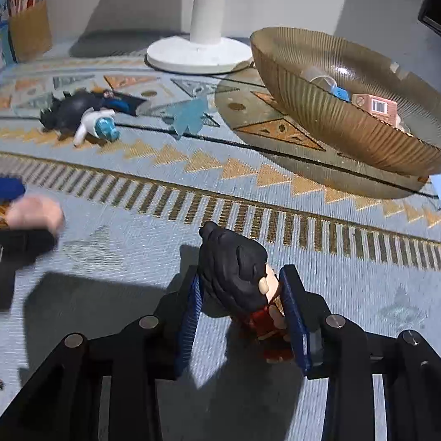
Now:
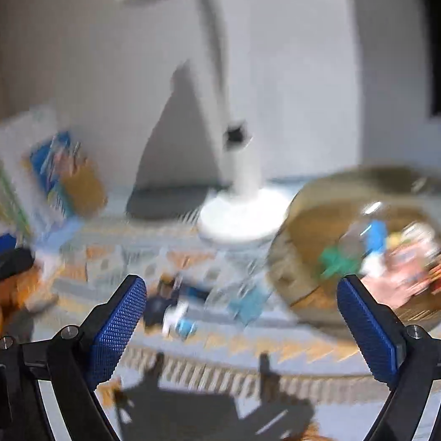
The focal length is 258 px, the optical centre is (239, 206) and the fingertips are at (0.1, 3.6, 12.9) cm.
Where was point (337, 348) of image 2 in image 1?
[293, 180]
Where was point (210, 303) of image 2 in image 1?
[141, 113]
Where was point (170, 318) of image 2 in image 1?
[90, 117]
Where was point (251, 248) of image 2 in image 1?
[200, 77]
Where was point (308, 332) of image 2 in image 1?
[257, 155]
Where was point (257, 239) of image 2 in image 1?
[208, 71]
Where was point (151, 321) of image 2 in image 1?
[66, 127]
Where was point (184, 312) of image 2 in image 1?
[108, 115]
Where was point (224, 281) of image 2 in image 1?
[161, 99]
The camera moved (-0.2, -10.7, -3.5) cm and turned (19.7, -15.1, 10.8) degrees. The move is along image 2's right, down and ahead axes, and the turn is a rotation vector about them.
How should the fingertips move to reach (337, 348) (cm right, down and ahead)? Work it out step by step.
In image 1: (293, 180)
Lens distortion: too large to triangulate
Estimated depth ≈ 21.2 cm
Right of the camera ≈ 9.6 cm
Down from the camera ≈ 14.0 cm
Offset = (right, down, depth) - fingertips = (9.6, 14.0, 21.2) - (0.1, 3.6, 12.9) = (9.5, 10.4, 8.3) cm
If I closed now, would that point be between the fingertips? no
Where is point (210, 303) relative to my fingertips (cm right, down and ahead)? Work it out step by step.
In image 1: (141, 113)
Lens distortion: too large to triangulate
Estimated depth ≈ 29.3 cm
Right of the camera ≈ -3.5 cm
Down from the camera ≈ 11.7 cm
Offset = (right, down, depth) - fingertips = (-3.5, 11.7, 29.3) - (0.1, 3.6, 12.9) = (-3.6, 8.1, 16.4) cm
If I closed now, would that point be between the fingertips? no
